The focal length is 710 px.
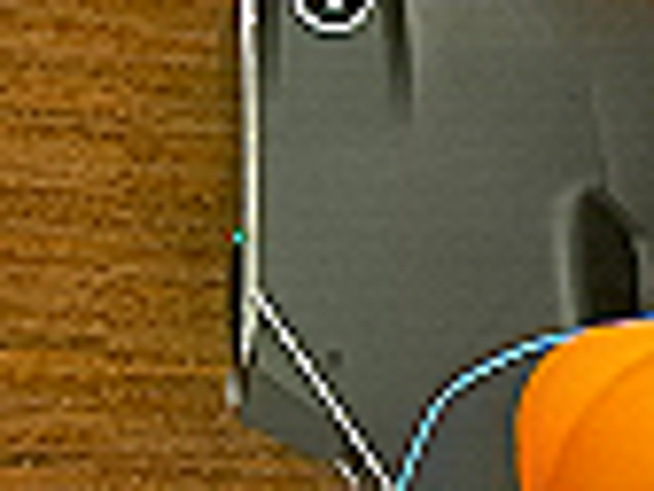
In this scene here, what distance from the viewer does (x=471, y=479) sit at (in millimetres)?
393

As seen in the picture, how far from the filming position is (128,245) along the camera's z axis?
0.60 meters

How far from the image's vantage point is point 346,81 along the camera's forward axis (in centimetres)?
45.0

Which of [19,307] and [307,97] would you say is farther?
[19,307]

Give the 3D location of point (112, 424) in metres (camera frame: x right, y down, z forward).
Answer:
(-0.173, 0.147, 0.610)

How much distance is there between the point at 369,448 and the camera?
0.41 metres

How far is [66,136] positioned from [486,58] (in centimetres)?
36.2

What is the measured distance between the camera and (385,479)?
1.291 feet

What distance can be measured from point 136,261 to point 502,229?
1.045 feet

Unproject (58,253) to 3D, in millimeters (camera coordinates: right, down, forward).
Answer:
(-220, 6, 623)

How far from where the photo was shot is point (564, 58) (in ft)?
1.52

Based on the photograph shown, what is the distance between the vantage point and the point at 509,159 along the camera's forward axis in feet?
1.45

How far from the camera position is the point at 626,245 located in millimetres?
427

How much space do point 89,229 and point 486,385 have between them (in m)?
0.36

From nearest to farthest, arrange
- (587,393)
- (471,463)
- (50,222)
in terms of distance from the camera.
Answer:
(587,393) < (471,463) < (50,222)

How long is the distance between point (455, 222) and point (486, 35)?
0.14 m

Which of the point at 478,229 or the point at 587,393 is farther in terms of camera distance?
the point at 478,229

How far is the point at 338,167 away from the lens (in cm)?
43.6

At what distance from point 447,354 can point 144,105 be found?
34.0 centimetres

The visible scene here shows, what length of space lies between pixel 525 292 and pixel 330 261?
119 millimetres

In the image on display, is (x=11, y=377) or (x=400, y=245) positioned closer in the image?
(x=400, y=245)

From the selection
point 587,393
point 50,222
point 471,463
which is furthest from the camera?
point 50,222

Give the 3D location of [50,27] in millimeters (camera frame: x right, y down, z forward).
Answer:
(-231, -185, 630)
